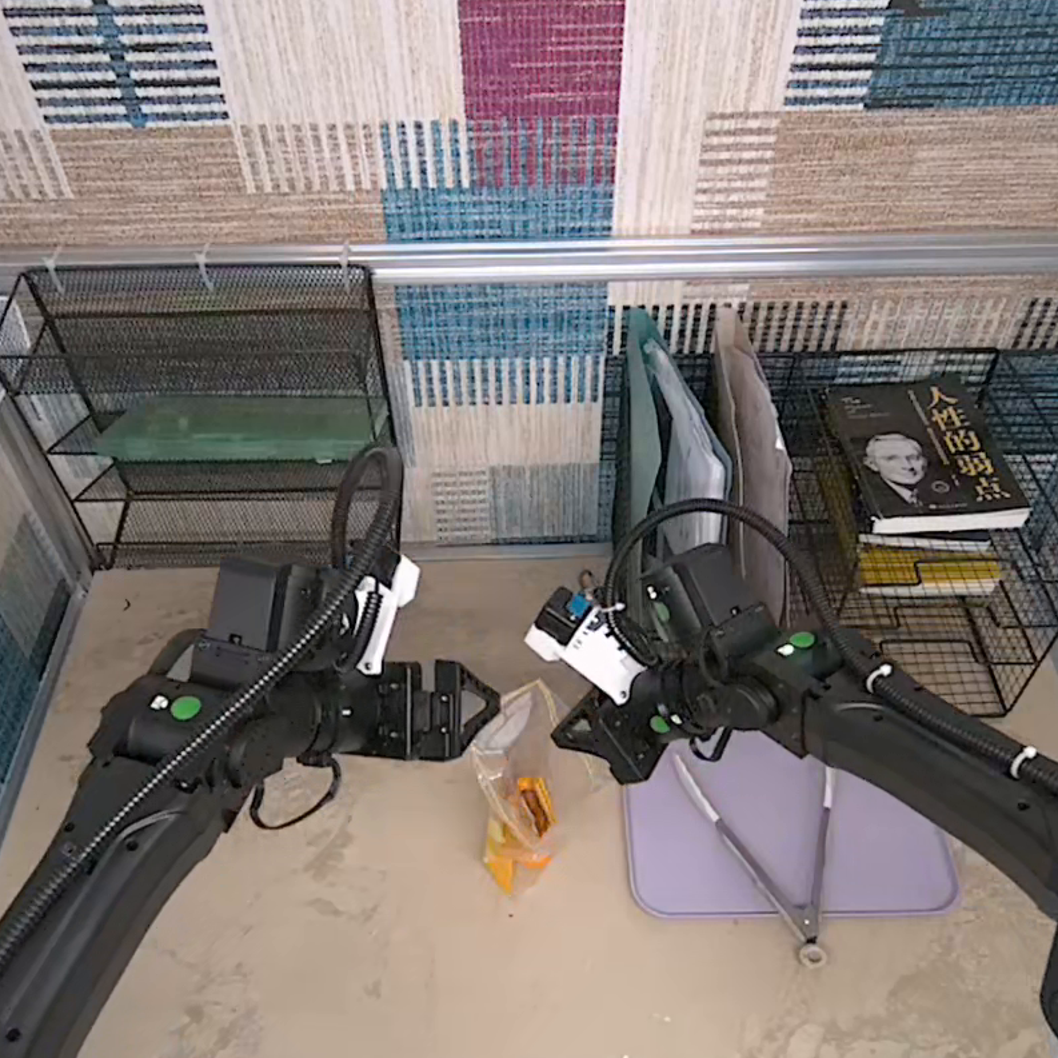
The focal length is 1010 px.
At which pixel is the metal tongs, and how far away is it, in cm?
(811, 955), 89.1 cm
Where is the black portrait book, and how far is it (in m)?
(922, 459), 0.997 m
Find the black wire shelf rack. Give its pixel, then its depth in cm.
(183, 406), 108.4 cm
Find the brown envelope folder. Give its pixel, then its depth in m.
(754, 494), 1.024 m
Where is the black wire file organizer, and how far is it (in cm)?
(967, 499), 95.4 cm
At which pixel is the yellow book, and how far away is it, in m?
(914, 565), 0.923 m
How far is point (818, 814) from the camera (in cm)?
98.2
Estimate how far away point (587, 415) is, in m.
1.132
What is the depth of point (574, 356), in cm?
107.6
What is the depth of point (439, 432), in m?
1.148
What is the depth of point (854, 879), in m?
0.955
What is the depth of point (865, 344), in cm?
107.3
